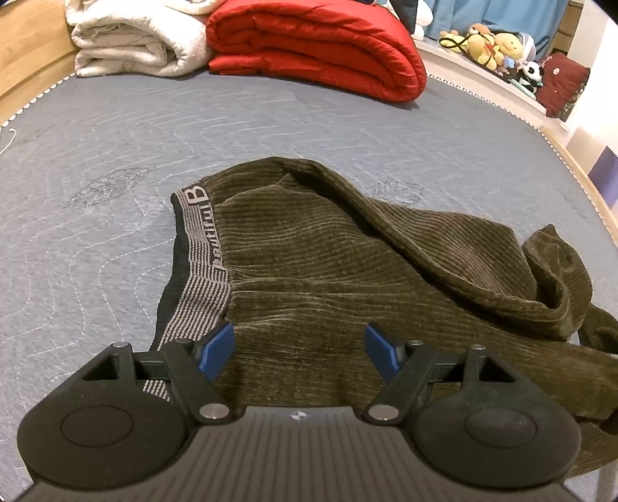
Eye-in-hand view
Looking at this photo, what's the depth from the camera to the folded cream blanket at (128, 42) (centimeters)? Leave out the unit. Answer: 54.8
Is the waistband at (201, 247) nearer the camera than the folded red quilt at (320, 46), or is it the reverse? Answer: waistband
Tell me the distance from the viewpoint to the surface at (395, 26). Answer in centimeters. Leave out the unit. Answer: 53.8
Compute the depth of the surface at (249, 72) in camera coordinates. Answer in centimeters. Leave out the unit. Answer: 65.2
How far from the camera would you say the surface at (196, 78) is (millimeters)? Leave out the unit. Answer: 631
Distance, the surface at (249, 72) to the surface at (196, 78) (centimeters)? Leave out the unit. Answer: 14.7
